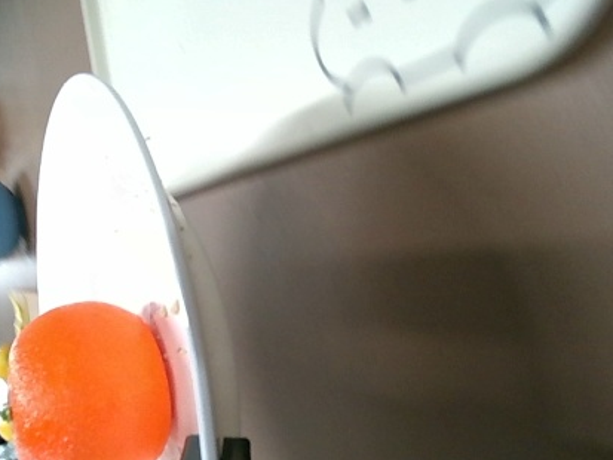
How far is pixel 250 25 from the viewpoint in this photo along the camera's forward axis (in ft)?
0.94

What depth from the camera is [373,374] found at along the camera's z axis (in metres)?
0.25

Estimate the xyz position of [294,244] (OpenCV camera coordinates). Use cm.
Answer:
(-0.6, 0.7, 28.7)

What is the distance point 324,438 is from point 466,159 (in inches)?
6.37

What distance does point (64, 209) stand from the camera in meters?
0.26

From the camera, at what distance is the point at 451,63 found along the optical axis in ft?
0.65

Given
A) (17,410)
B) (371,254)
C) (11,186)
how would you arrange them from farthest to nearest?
(11,186)
(371,254)
(17,410)

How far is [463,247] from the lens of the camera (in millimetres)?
208

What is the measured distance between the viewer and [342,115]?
24.2cm

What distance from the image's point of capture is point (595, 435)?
17.8cm

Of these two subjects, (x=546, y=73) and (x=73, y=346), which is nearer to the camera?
(x=546, y=73)

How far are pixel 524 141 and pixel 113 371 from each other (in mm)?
160

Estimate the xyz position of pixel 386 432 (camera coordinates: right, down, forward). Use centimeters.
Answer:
(3.5, 8.9, 25.0)

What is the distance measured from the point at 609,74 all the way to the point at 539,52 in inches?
0.77

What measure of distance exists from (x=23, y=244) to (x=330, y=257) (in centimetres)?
71.4

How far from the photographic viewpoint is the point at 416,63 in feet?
0.69

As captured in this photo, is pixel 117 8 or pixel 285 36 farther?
pixel 117 8

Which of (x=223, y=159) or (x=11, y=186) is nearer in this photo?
(x=223, y=159)

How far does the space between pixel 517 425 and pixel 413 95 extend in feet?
0.40

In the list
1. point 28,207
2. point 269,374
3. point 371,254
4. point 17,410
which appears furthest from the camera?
point 28,207

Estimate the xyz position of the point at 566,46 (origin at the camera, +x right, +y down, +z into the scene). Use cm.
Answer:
(7.2, -5.1, 16.8)

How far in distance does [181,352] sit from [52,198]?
102 millimetres

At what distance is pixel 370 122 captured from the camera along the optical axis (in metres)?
0.23
